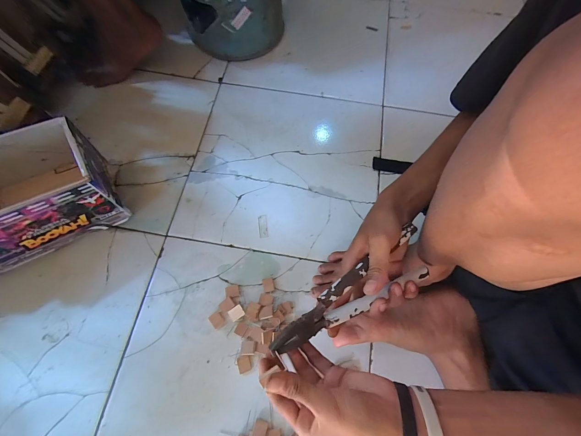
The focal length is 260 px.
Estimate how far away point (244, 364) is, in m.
0.418
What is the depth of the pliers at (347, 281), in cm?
30.3
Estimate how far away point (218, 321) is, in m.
0.444
